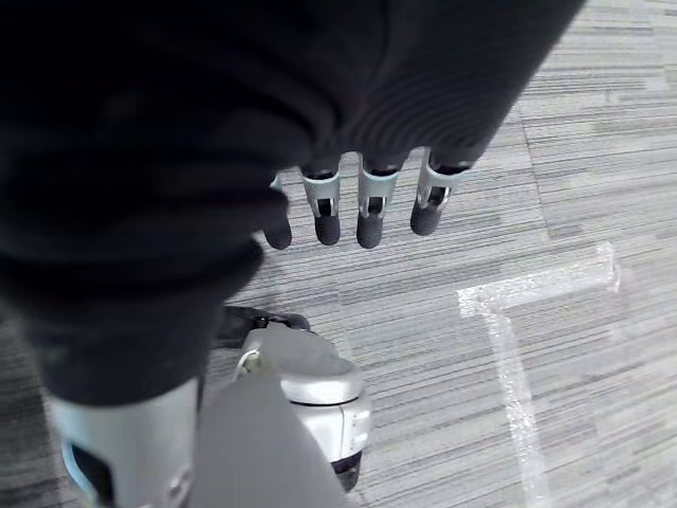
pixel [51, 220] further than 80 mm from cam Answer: No.
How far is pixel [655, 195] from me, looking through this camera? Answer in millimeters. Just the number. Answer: 712
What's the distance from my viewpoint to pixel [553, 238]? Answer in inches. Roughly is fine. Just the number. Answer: 26
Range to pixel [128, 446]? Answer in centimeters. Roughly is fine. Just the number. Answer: 7
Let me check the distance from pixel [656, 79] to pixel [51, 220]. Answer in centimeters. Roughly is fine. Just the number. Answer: 115
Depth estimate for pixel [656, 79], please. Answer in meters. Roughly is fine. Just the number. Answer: 0.75
